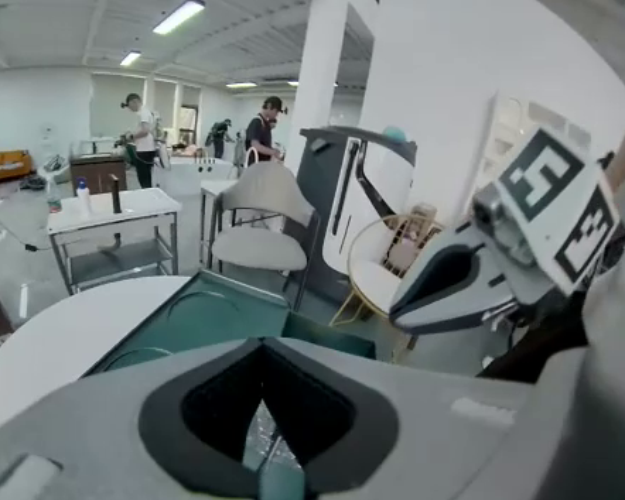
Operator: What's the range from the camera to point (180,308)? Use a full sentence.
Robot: Along the camera's viewing axis, point (180,308) is 0.21 m out.
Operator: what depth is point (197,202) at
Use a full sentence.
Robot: The z-distance from the camera to point (197,202) is 3.07 m.
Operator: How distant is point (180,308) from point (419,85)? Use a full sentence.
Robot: The direct distance between point (419,85) and point (180,308) works out to 2.88 m.
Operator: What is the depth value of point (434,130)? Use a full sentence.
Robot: Point (434,130) has a depth from the camera of 2.03 m.
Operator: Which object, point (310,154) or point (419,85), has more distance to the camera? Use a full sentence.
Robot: Given point (310,154) and point (419,85), the farther one from the lens is point (419,85).
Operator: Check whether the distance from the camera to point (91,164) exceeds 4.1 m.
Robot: no
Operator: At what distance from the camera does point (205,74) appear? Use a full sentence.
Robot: Point (205,74) appears at a camera distance of 4.04 m.
